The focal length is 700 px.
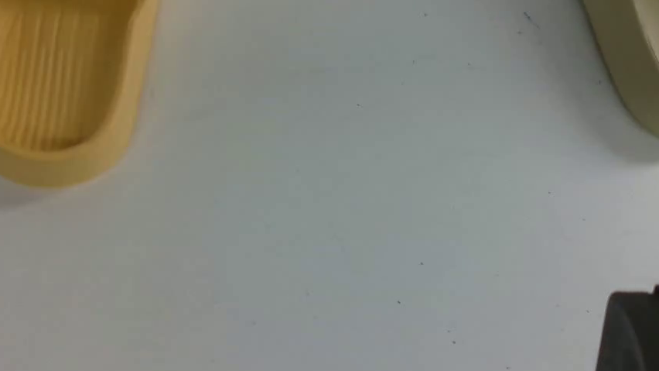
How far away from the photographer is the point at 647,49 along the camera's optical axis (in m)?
0.387

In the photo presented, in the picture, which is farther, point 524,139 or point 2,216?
point 524,139

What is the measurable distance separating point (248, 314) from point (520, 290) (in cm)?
14.8

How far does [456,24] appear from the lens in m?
0.420

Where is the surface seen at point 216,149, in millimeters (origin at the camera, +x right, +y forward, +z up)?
(-61, 385, 20)

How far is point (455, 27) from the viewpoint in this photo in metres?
0.419

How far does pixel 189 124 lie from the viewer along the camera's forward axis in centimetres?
38.8

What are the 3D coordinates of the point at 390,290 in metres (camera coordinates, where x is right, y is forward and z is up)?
(0.033, 0.374, -0.056)

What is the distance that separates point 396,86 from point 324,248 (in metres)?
0.105

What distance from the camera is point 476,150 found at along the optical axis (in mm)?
400

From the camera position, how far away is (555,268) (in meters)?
0.386

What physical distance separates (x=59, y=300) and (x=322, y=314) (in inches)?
5.12

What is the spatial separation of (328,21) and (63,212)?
179mm

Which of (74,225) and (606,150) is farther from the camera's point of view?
(606,150)

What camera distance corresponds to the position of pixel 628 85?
40.6cm

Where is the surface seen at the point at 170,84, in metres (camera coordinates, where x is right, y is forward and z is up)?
(-0.087, 0.392, 0.056)

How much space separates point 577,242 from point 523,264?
0.117 feet

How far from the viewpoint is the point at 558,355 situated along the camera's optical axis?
37.2 cm

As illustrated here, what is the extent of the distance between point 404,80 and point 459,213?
0.085 metres

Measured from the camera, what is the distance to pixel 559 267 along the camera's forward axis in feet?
1.266
